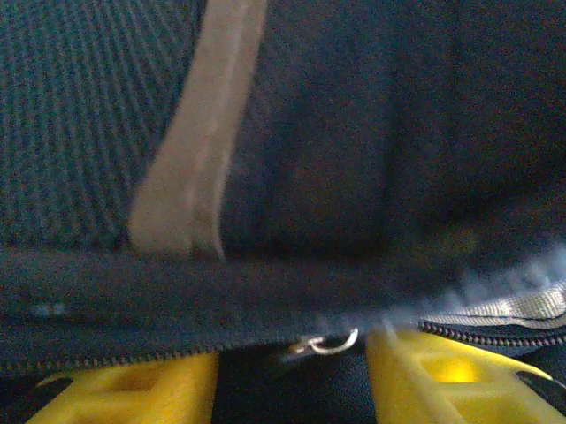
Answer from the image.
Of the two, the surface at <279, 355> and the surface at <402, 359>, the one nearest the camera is the surface at <402, 359>.
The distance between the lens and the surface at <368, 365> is 80 mm.
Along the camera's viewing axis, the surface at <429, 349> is 73 mm out.
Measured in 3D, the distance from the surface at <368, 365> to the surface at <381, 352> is 9 mm.
